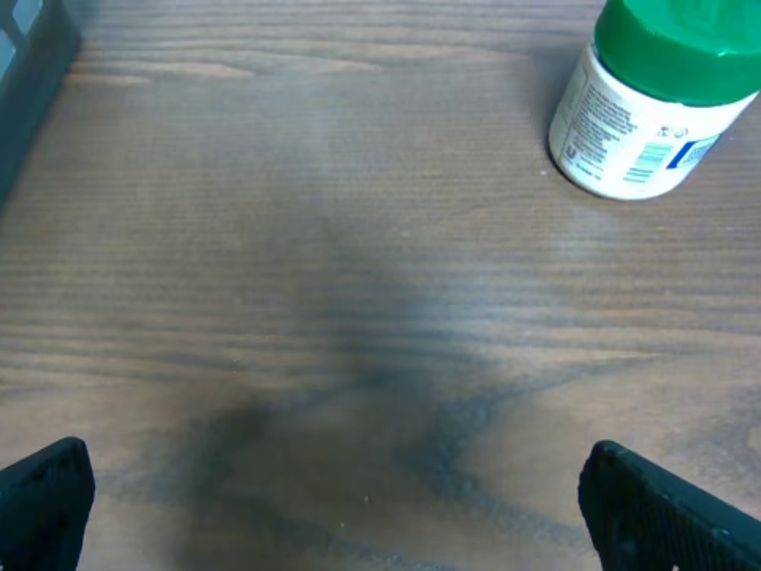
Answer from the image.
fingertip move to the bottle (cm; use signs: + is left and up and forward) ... (-12, 6, 13)
